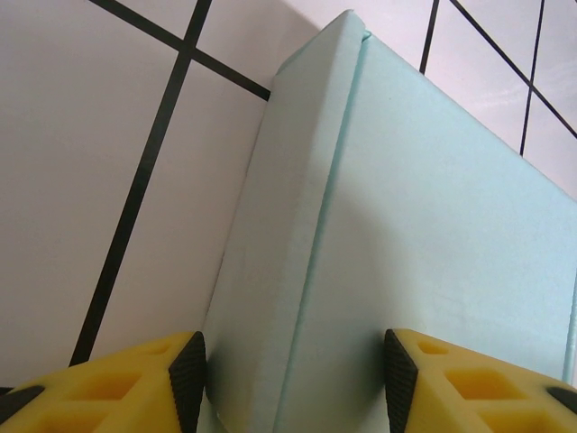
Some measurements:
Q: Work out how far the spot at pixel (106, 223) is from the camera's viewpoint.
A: It's 3.7 inches away.
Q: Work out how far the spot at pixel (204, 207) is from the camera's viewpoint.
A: It's 4.2 inches away.
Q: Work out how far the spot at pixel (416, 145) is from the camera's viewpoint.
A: It's 4.0 inches away.
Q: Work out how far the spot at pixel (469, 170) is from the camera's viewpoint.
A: It's 4.5 inches away.
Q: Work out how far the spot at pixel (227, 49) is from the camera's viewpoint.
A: It's 4.4 inches away.
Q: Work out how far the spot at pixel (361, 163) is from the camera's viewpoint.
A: It's 3.6 inches away.
